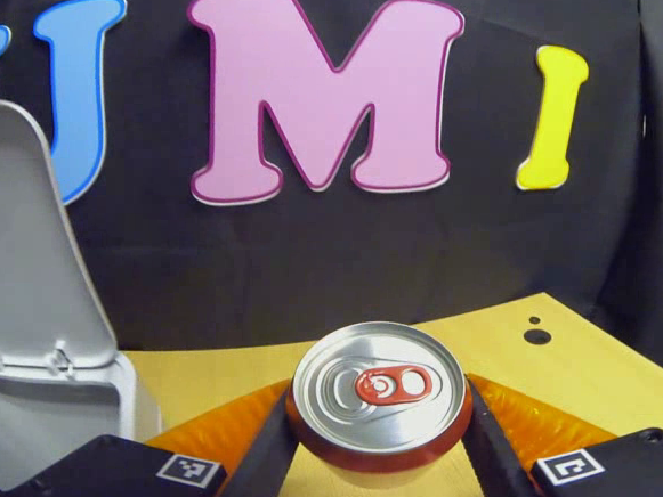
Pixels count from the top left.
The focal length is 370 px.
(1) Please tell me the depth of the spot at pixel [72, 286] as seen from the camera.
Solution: 7 inches
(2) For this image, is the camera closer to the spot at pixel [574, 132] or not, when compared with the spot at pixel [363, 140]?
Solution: no
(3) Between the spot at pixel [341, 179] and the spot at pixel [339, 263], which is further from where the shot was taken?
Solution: the spot at pixel [339, 263]
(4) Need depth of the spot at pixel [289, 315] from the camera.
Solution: 24 inches
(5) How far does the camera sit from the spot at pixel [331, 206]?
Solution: 20 inches
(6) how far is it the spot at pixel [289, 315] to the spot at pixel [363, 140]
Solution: 14 inches
